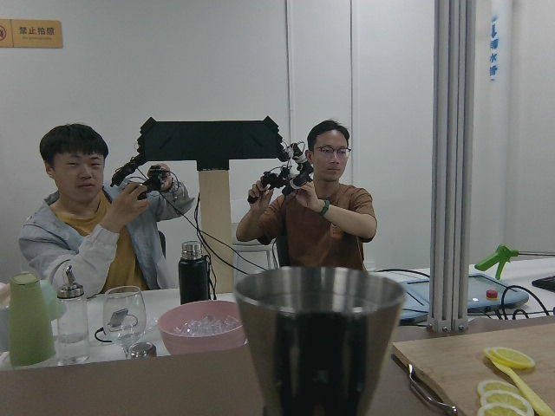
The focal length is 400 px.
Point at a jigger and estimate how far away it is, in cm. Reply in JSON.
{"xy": [318, 325], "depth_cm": 20.5}
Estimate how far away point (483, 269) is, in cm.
132.6
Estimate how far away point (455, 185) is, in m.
0.704
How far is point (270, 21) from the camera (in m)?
2.532
